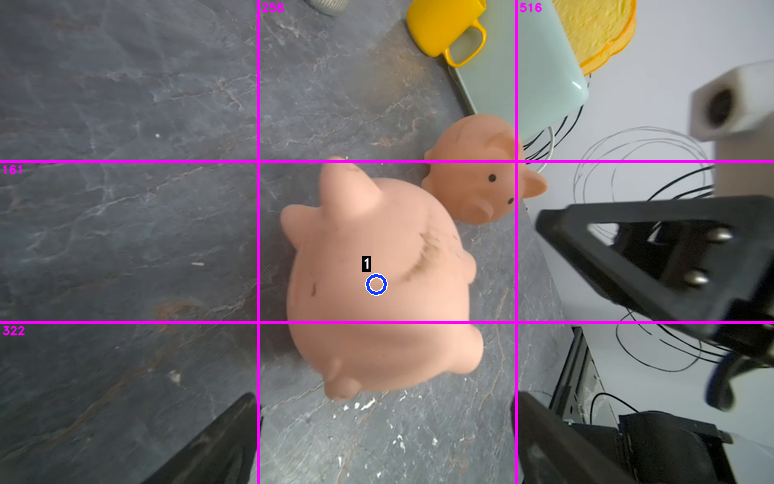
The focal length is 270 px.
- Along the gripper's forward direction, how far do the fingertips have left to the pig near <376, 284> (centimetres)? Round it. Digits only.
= 3
